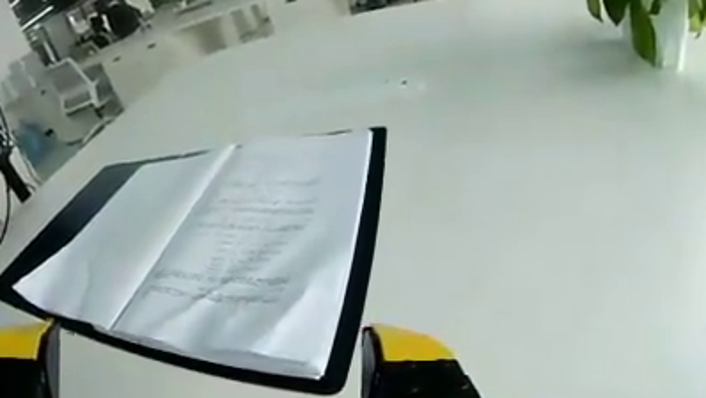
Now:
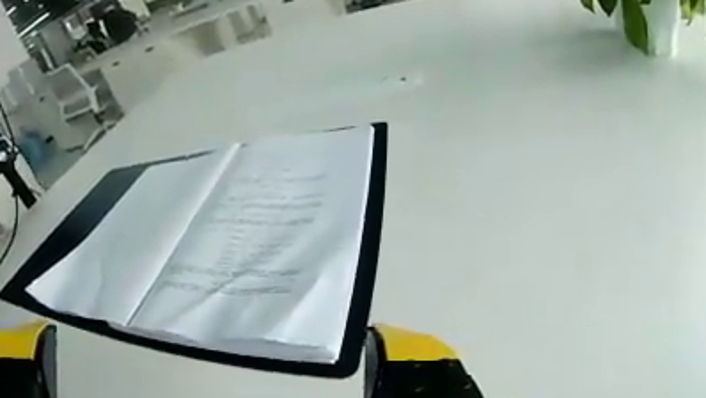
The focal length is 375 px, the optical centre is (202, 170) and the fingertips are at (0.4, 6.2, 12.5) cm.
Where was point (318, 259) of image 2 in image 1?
[308, 268]
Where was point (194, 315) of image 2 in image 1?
[179, 321]
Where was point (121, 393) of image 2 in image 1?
out of view
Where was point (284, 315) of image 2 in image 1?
[270, 326]
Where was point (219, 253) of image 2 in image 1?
[207, 258]
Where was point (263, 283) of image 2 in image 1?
[251, 291]
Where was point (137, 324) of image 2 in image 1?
[121, 328]
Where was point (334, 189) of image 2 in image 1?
[328, 194]
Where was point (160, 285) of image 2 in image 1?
[146, 289]
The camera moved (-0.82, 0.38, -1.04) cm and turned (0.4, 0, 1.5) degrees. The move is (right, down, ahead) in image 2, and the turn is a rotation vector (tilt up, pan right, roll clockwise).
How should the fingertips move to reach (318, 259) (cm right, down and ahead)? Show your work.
In image 1: (308, 268)
Lens distortion: small
Without the rotation = (308, 268) rotated by (-0.4, 0, -1.5) degrees = (311, 268)
Disparity in y = 268 − 259 = 9 px, too small to triangulate
Depth ≈ 28.0 cm
Right of the camera ≈ 9.2 cm
Down from the camera ≈ 7.0 cm
From the fingertips = (right, down, depth) − fingertips = (9.2, 7.0, 28.0) − (0.4, 6.2, 12.5) = (8.8, 0.8, 15.5) cm
Between the fingers? no
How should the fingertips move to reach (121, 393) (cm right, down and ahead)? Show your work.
In image 1: out of view, so can't triangulate
Depth ≈ 25.5 cm
Right of the camera ≈ -6.4 cm
Down from the camera ≈ 17.7 cm
From the fingertips = (right, down, depth) − fingertips = (-6.4, 17.7, 25.5) − (0.4, 6.2, 12.5) = (-6.8, 11.5, 13.0) cm
Between the fingers? no
